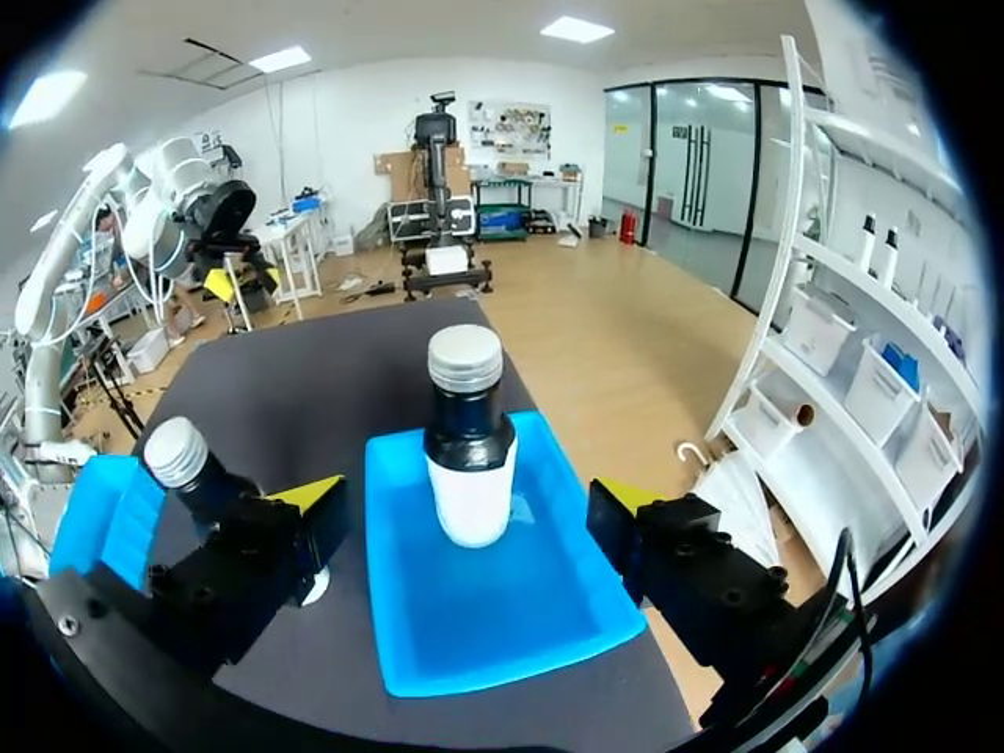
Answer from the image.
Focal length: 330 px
<question>Identify the bottle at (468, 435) and give its position relative to the camera as x, y, z in centimeters, using the axes x right, y down, z forward.</question>
<answer>(-0.9, 4.0, 19.1)</answer>
